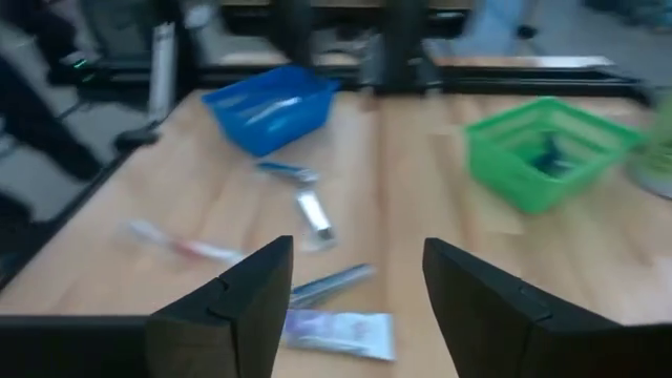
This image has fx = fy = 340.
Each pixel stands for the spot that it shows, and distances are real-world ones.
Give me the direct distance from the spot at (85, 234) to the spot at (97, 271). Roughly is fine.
6 cm
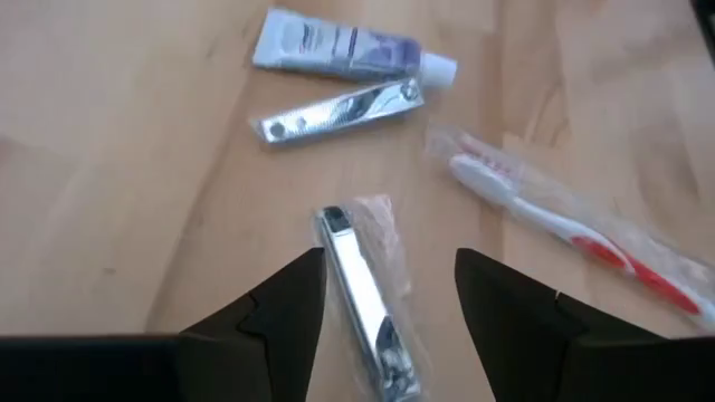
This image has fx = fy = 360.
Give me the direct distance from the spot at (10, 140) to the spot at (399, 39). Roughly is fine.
17 cm
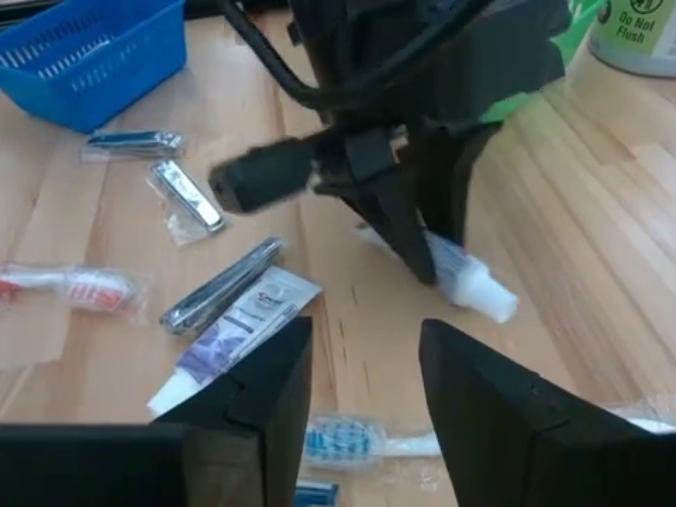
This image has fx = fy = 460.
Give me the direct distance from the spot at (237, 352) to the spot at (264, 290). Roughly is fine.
4 cm
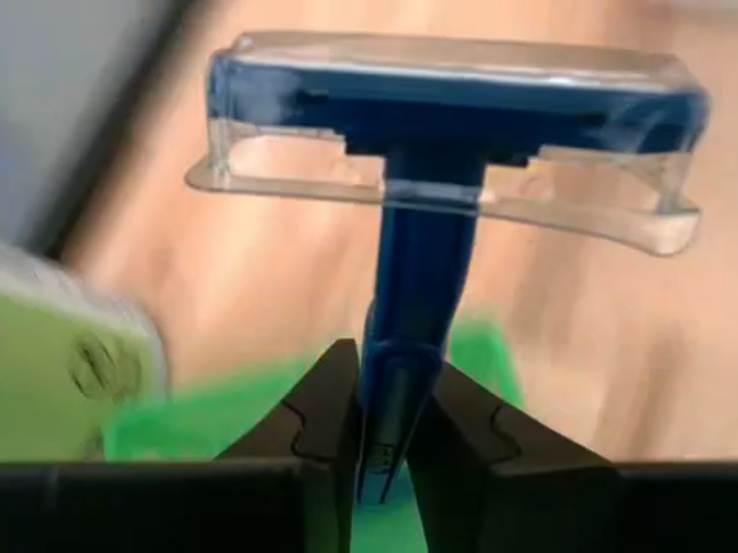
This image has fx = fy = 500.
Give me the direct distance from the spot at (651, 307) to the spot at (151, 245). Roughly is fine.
24 cm
